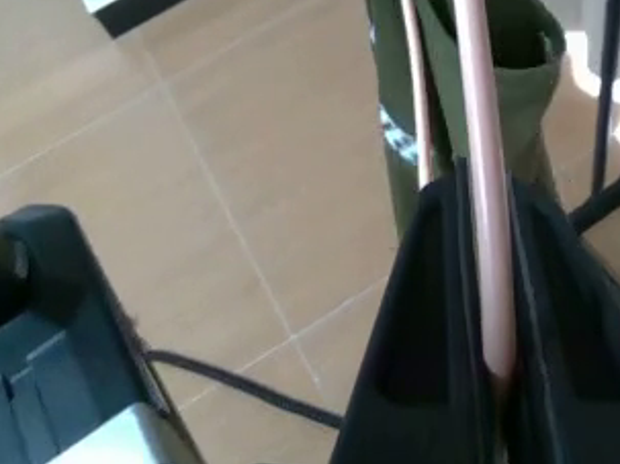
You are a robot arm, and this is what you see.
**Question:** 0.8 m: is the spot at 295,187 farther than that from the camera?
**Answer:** yes

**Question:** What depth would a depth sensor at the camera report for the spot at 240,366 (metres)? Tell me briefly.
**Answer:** 1.3 m from the camera.

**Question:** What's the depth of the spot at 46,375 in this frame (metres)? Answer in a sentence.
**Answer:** It's roughly 0.5 m from the lens.

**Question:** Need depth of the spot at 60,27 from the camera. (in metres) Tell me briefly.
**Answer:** Roughly 2.0 m.

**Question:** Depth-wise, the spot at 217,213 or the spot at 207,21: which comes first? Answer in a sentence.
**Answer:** The nearer one is the spot at 217,213.

